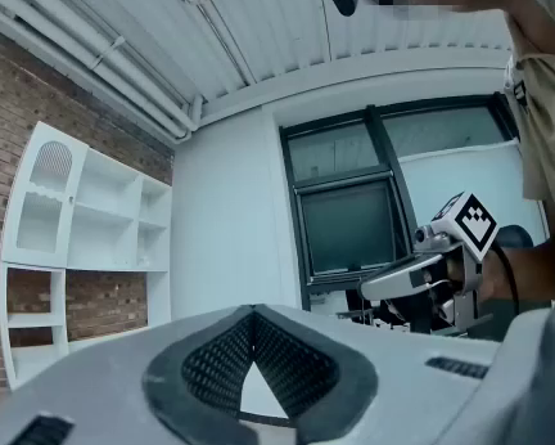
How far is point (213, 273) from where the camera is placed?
1.515 m

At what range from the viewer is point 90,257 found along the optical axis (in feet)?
2.877

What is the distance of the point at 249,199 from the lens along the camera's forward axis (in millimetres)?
1570

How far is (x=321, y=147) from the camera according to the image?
1.918 metres

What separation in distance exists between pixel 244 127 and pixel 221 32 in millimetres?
871

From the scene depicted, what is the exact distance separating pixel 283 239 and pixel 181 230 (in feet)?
3.156

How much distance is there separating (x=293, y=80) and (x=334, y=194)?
1.150 m

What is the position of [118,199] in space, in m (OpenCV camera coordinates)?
(-1.137, -0.152, 1.124)

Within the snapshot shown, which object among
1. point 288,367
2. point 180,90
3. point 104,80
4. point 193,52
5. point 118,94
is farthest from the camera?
point 180,90

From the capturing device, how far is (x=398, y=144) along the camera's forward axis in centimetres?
167.9

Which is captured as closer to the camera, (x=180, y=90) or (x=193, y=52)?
(x=193, y=52)

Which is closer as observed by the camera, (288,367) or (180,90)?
(288,367)

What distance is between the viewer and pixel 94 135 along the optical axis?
100.0 centimetres

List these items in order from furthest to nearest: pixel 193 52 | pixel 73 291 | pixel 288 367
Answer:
pixel 193 52 → pixel 73 291 → pixel 288 367

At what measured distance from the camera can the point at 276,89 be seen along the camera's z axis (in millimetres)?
1616

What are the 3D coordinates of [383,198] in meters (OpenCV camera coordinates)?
(0.952, -0.202, 1.663)

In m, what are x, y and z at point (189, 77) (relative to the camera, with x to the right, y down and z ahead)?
(-0.808, -1.393, 1.462)

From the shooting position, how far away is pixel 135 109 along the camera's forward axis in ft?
4.034

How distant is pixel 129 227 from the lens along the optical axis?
103.5 cm

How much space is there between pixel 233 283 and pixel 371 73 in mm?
2176

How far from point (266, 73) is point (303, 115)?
0.556m

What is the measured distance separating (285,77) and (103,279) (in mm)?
2304

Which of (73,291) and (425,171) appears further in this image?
(425,171)
